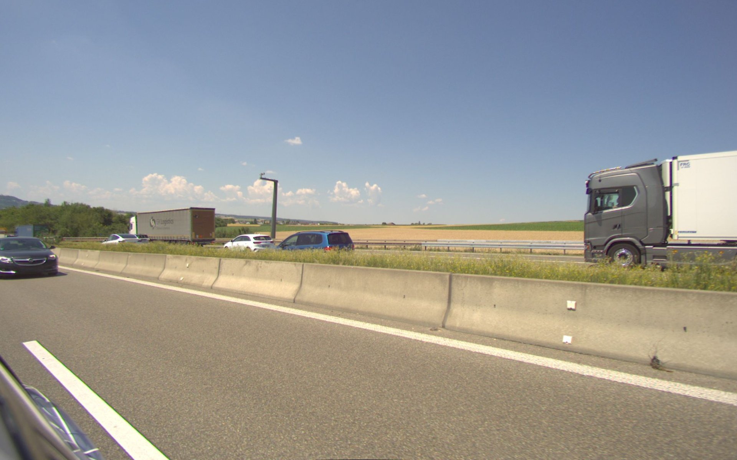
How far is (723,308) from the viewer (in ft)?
12.8

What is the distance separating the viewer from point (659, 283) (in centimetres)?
523

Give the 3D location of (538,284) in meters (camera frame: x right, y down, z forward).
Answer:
(2.32, 0.71, 5.05)

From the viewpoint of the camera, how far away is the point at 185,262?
11709mm

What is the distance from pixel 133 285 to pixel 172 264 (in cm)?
123

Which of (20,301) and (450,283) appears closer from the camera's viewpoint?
(450,283)

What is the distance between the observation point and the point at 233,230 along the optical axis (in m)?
53.1

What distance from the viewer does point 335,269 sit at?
7.51 m

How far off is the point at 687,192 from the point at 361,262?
12.3 m

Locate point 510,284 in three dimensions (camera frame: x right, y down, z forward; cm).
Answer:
(203, 75, 527)

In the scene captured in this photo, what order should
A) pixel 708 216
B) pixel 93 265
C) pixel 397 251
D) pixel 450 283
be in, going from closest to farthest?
pixel 450 283 < pixel 397 251 < pixel 708 216 < pixel 93 265

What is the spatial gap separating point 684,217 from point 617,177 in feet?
8.20

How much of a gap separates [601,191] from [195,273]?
49.4 ft

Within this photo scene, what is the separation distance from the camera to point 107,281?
1274 centimetres

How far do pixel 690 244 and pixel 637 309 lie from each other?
46.6 feet

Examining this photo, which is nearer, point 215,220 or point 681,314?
point 681,314

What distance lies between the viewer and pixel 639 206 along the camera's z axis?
46.3ft

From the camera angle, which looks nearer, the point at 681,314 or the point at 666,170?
the point at 681,314

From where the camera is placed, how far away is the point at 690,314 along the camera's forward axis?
4.02 m

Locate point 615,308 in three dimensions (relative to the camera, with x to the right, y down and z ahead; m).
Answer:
(2.92, 0.90, 4.43)

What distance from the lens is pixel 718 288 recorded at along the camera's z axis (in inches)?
189

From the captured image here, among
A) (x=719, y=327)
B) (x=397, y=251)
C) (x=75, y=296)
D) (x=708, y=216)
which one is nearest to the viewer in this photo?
(x=719, y=327)

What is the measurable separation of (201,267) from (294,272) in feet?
13.9
